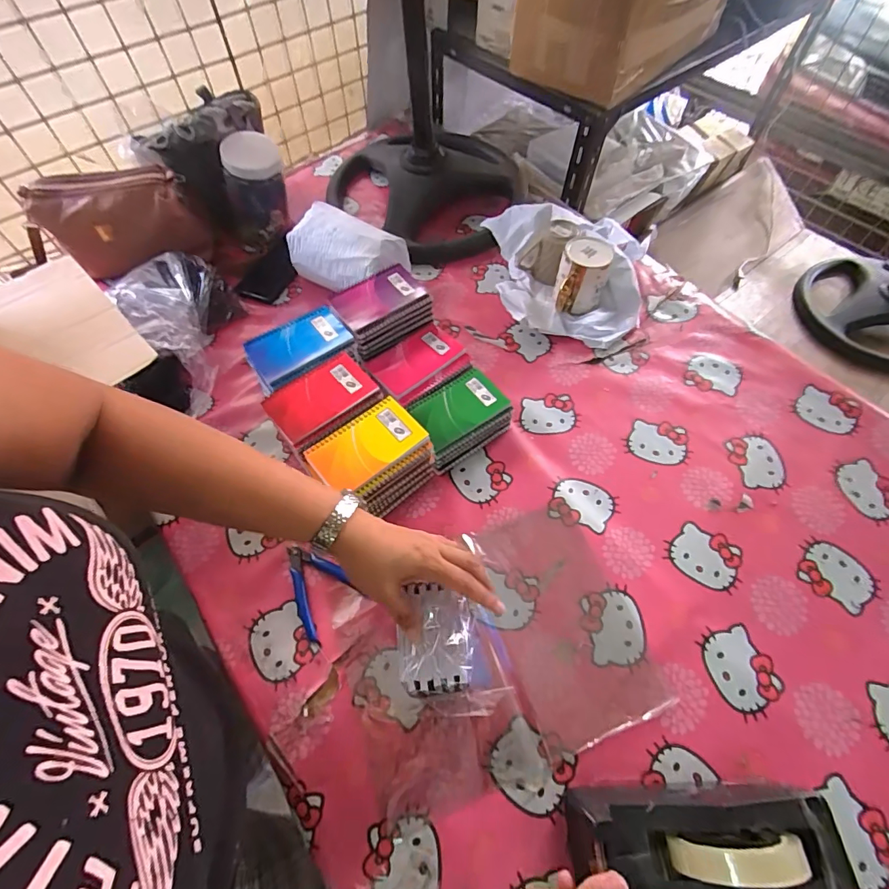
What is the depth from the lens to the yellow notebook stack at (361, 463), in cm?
59.7
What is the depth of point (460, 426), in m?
0.635
